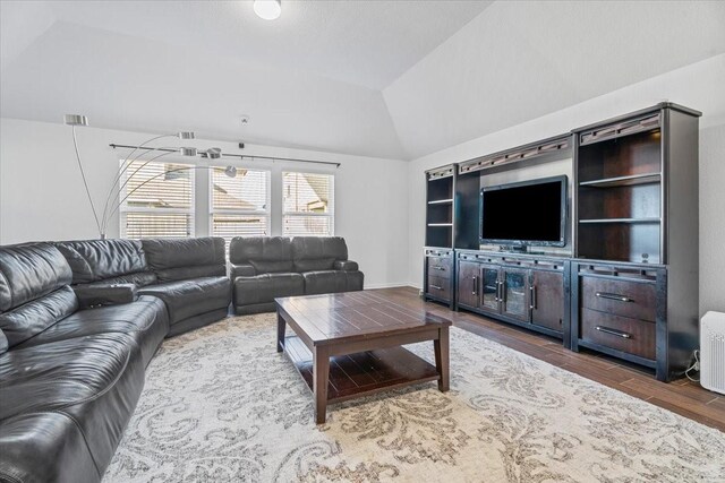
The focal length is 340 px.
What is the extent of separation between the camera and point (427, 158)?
19.5ft

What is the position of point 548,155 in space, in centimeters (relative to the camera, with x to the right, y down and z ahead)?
(208, -96, 375)

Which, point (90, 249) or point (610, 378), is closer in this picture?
point (610, 378)

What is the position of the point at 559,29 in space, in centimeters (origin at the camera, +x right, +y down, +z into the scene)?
(172, -185, 293)

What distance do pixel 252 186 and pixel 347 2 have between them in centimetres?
313

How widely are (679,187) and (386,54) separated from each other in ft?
9.76

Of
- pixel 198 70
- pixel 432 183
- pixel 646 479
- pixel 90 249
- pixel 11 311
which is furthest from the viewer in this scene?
pixel 432 183

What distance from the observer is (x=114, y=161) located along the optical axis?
14.8 feet

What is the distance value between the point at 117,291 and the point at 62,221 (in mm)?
2320

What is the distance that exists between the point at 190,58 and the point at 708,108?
15.9 ft

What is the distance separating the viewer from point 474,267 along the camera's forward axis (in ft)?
13.5

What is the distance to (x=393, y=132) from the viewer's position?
18.5 ft

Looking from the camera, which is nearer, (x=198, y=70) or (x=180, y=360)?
(x=180, y=360)

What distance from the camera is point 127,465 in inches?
58.8

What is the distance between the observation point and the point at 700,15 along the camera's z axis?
7.73ft

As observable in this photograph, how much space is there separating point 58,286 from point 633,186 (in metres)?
4.83

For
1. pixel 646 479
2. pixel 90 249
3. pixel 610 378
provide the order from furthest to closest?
pixel 90 249
pixel 610 378
pixel 646 479

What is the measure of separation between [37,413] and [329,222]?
16.2 ft

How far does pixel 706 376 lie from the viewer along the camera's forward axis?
2.24m

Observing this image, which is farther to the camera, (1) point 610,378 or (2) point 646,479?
(1) point 610,378

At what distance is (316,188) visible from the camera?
228 inches

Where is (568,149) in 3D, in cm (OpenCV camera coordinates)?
(211, -94, 344)

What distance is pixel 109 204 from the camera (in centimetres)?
449
